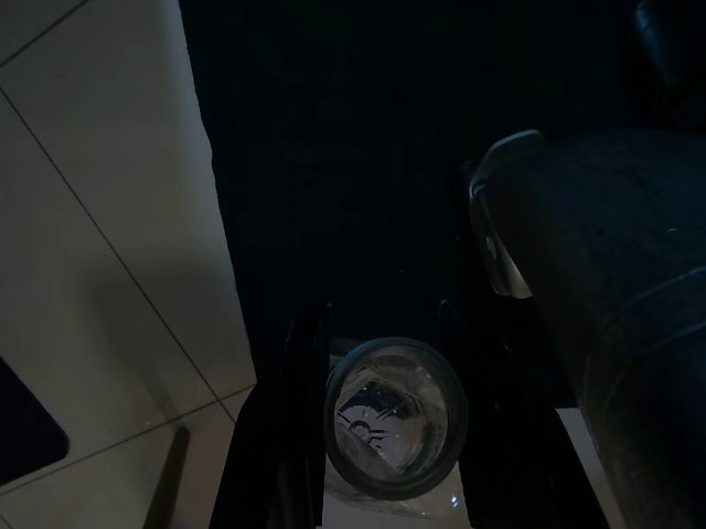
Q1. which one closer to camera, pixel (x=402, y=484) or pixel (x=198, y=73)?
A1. Pixel (x=402, y=484) is nearer the lens.

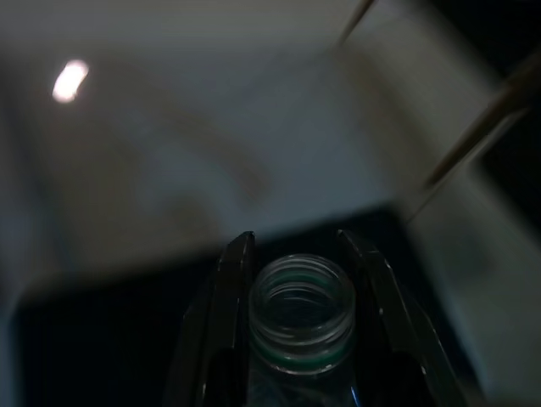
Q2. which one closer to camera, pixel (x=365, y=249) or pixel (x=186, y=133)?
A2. Pixel (x=365, y=249) is nearer the lens.

